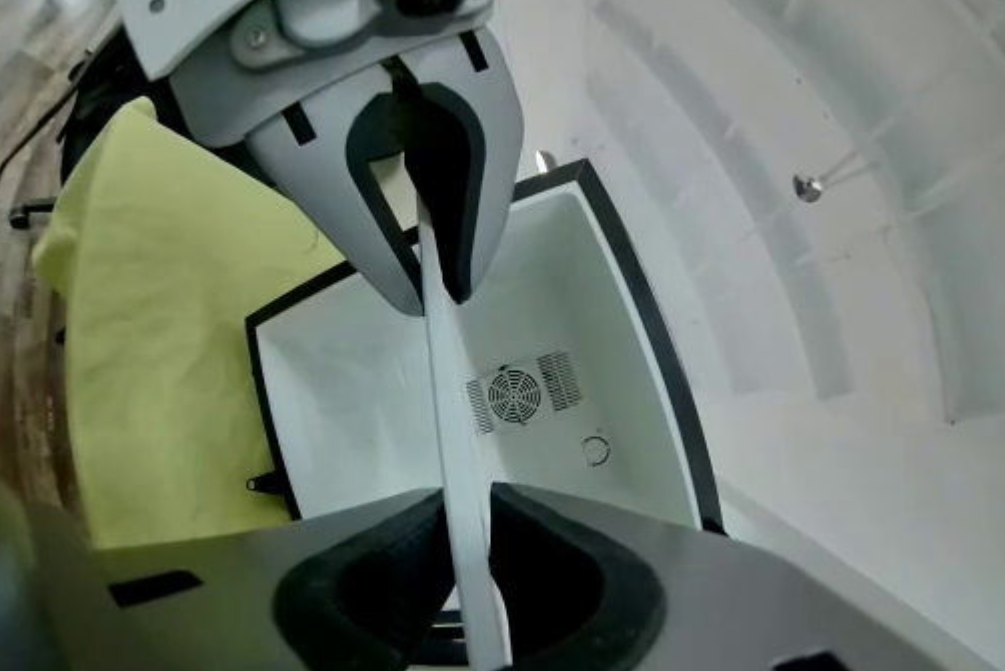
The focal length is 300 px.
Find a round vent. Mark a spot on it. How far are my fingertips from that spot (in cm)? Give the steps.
Where the fingertips would meet: pixel (463, 478), depth ≈ 10.7 cm
Round vent: pixel (513, 391), depth ≈ 46.7 cm
Ahead = object depth − fingertip depth = 46.7 − 10.7 = 36.0 cm
Right of the fingertips ≈ 5.6 cm
Down from the fingertips ≈ 3.3 cm
Distance = √(ahead² + right² + down²) = √(36.0² + 5.6² + 3.3²) = 36.6 cm
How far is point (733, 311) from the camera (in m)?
2.567
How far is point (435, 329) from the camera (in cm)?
12.3
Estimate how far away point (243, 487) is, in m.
0.279
